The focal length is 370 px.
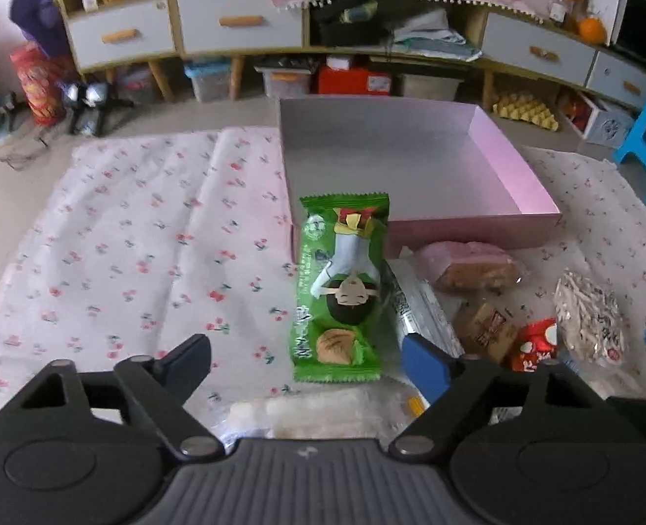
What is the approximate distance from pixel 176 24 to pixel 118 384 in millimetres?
1098

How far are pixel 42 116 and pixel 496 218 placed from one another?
1.480m

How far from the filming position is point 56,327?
9.20 inches

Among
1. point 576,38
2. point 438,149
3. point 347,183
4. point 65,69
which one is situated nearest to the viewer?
point 347,183

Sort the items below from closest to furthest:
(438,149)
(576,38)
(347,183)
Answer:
(347,183)
(438,149)
(576,38)

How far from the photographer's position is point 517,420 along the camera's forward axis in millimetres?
64

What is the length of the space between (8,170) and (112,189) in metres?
1.045

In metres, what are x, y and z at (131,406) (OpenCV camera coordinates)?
(-0.045, 0.035, 0.074)

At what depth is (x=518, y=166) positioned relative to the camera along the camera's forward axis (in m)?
0.339

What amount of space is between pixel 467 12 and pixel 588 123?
64.3 cm

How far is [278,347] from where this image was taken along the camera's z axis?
24.0cm

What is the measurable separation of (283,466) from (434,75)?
47.05 inches

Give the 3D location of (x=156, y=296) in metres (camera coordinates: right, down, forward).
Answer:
(-0.127, 0.027, 0.260)

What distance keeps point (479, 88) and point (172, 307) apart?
51.04 inches

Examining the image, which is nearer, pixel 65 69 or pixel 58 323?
pixel 58 323

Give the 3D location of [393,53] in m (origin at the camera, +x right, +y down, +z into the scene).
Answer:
(0.211, -0.601, 0.920)

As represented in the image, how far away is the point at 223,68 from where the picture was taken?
3.284ft

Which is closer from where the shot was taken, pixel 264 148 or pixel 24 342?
pixel 24 342

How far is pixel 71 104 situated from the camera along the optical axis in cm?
93.3

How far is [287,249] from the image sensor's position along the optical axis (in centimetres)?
29.3

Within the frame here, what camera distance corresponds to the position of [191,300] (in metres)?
0.260

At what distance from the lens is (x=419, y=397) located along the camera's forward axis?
0.704 feet

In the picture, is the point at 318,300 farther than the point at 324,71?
No
